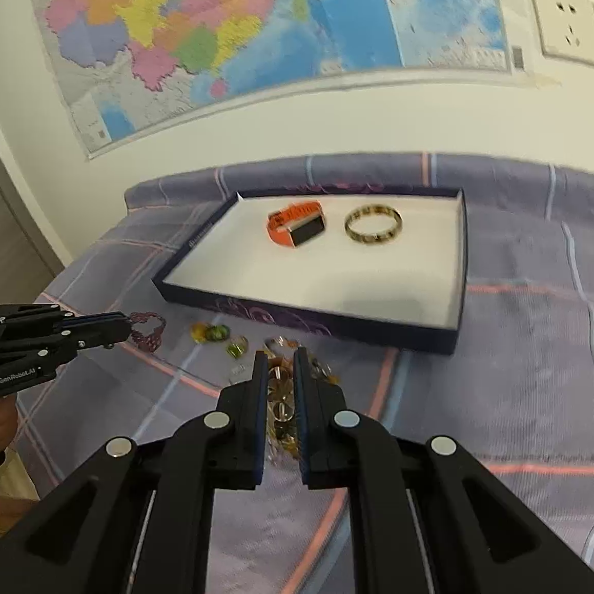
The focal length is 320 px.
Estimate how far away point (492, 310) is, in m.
0.20
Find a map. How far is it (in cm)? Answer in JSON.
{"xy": [161, 23], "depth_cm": 35.7}
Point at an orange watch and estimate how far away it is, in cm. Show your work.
Position in the image: (300, 222)
Endpoints: (269, 236), (322, 212)
Size in the image = √((322 - 269)² + (236 - 212)²) = 58 px
Real size ≈ 6.2 cm
Depth = focal length × real size / size in the image = 320 × 6.2 / 58 = 34.2 cm
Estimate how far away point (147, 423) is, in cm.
22.2
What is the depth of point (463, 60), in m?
0.24
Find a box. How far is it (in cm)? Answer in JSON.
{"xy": [397, 291], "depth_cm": 24.9}
